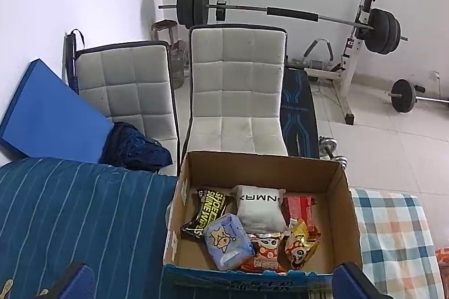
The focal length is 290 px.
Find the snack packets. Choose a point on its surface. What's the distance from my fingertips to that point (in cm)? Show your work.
Where the fingertips would meet: at (210, 253), depth ≈ 13.1 cm
Snack packets: at (227, 245), depth ≈ 54.8 cm
Ahead = object depth - fingertip depth = 54.8 - 13.1 = 41.7 cm
Right of the fingertips ≈ 3.2 cm
Down from the fingertips ≈ 9.5 cm
Distance = √(ahead² + right² + down²) = √(41.7² + 3.2² + 9.5²) = 42.9 cm
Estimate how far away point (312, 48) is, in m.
2.06
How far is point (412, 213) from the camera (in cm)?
63.0
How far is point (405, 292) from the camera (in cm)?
49.8
